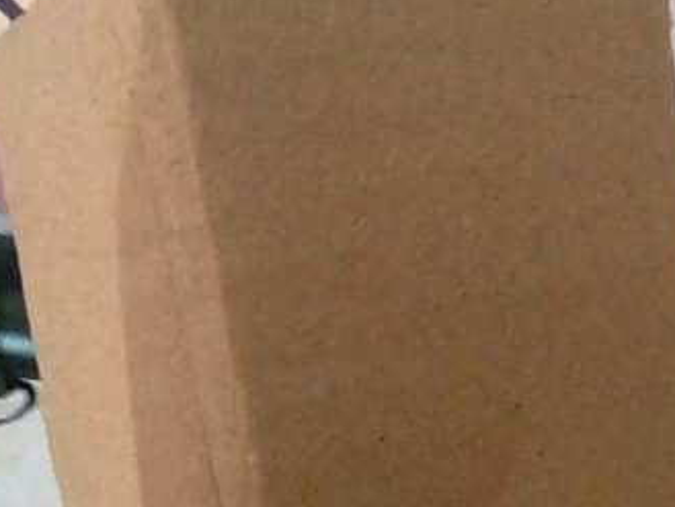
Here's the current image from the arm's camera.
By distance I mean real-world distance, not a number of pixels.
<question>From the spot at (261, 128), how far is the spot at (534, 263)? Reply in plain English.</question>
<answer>Straight line: 3.1 cm.</answer>
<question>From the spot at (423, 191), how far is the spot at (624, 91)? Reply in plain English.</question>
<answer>Straight line: 2.5 cm.</answer>
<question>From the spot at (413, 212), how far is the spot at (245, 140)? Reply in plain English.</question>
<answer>Straight line: 1.7 cm.</answer>
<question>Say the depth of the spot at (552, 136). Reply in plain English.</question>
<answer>The camera is 8.3 cm from the spot at (552, 136).</answer>
